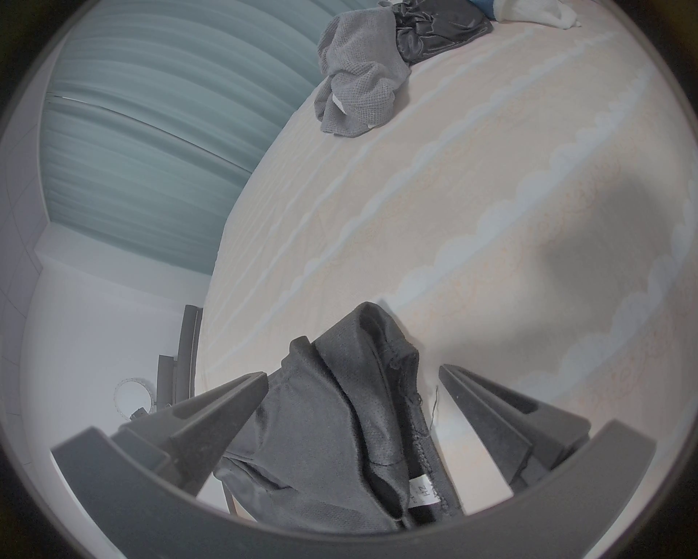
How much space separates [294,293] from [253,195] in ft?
2.055

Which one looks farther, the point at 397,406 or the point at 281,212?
the point at 281,212

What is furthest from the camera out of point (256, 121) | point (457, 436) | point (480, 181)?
point (256, 121)

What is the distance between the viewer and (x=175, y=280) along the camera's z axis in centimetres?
187.6

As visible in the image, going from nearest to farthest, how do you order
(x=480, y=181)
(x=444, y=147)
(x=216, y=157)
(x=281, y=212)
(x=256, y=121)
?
(x=480, y=181) < (x=444, y=147) < (x=281, y=212) < (x=256, y=121) < (x=216, y=157)

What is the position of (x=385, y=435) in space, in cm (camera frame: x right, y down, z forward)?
(1.9, 8.2, 8.1)

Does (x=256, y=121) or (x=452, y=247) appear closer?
(x=452, y=247)

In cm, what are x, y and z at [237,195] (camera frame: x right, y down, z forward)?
(-92.9, -70.0, 134.6)

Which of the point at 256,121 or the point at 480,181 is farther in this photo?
the point at 256,121

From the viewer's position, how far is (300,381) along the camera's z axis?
129mm

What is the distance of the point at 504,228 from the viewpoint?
78 millimetres

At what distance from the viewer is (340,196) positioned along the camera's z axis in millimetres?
186

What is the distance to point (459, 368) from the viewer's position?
7.6cm

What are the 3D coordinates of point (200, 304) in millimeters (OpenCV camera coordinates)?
(-1933, 320, 2045)

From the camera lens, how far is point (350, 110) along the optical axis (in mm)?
172

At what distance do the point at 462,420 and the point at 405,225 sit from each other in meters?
0.118

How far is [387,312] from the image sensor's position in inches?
4.54

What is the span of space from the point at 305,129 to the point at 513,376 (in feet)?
1.939

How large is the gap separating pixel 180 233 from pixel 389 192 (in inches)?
90.96

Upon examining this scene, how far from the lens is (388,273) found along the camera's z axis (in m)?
0.122

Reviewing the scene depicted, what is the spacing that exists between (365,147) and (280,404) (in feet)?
0.898

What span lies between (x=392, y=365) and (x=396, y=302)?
1.47 inches

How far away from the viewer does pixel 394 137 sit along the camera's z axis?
0.501 ft
